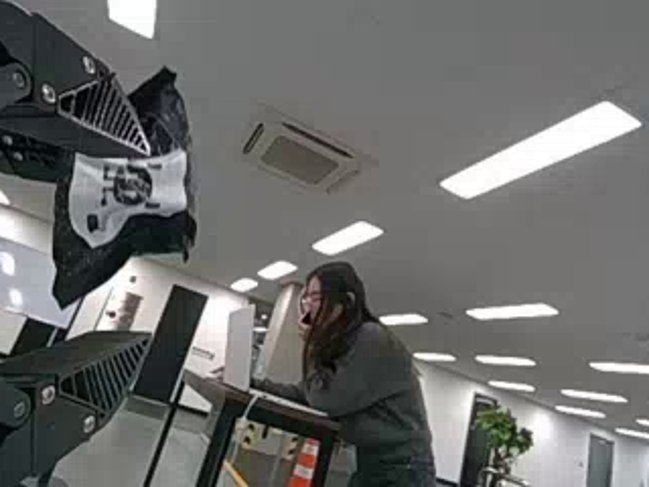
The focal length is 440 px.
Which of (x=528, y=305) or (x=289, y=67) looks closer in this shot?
(x=289, y=67)

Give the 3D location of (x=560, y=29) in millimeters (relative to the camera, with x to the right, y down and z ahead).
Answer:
(1038, -946, 1994)

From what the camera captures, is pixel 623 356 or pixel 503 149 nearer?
pixel 503 149

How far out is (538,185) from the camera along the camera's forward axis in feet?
10.09

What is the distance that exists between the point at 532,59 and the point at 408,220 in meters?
2.01

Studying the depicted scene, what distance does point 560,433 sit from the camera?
802.9 centimetres

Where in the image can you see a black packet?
[130, 191]

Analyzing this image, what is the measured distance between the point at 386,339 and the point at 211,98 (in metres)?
2.41

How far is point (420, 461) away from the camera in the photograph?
1412 millimetres

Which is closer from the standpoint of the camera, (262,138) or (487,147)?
(487,147)

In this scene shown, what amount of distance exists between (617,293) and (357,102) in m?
3.12

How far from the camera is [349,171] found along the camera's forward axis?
11.692ft

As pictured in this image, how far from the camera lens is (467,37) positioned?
216.4 cm

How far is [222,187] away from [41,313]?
3.99 metres

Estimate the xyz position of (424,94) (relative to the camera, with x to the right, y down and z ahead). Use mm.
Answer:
(577, -867, 2589)

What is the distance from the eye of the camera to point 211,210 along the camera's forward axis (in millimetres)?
5088

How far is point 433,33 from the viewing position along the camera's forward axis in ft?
7.18

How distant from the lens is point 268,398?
1314 mm
